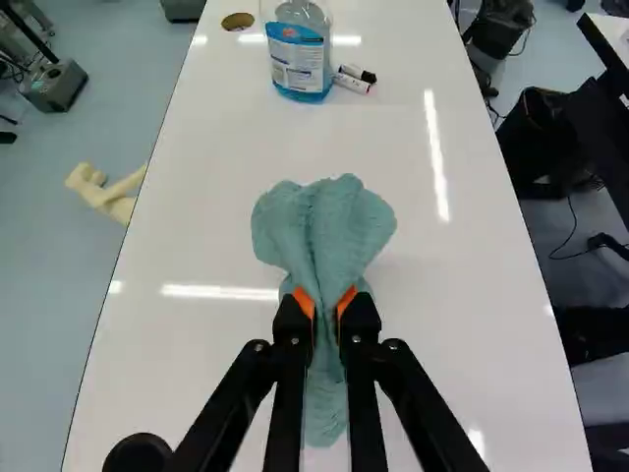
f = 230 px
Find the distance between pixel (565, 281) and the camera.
About 108.8 centimeters
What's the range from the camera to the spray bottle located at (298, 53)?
About 36.9 centimeters
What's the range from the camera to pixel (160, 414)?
About 26.6 centimeters
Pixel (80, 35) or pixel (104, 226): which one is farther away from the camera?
Pixel (80, 35)
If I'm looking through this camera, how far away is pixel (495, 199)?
About 36.7 centimeters
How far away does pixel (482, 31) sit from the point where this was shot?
About 136.0 centimeters
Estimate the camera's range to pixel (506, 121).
About 108.4 centimeters
